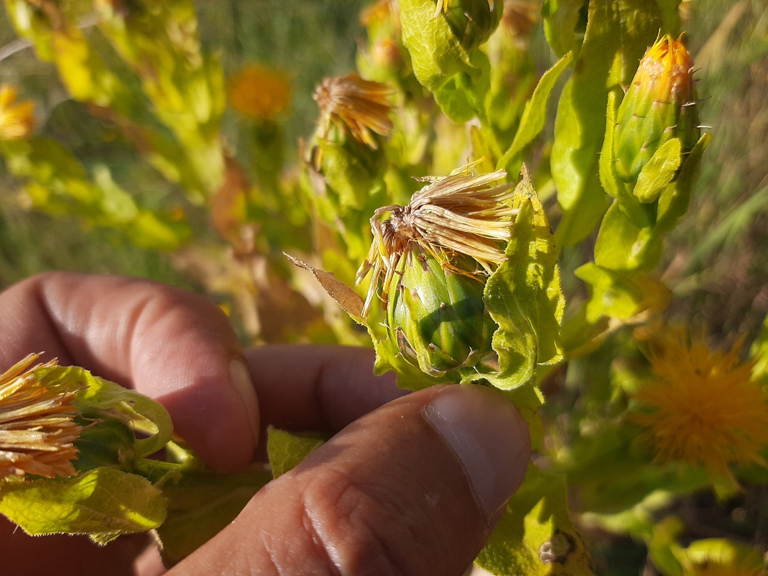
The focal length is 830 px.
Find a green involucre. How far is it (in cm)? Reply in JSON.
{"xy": [438, 314], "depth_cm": 12.8}
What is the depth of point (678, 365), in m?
0.186
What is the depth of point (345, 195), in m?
0.175
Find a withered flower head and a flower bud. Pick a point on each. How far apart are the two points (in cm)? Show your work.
Withered flower head: at (443, 227), depth: about 12.5 cm
Flower bud: at (657, 107), depth: about 12.5 cm
Offset across the image: about 3.7 cm
Depth offset = 12.5 - 12.5 = 0.0 cm
Distance = sqrt(offset across the image^2 + depth offset^2) = sqrt(3.7^2 + 0.0^2) = 3.7 cm
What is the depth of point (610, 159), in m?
0.131
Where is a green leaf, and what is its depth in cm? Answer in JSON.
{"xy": [525, 296], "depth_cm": 12.1}
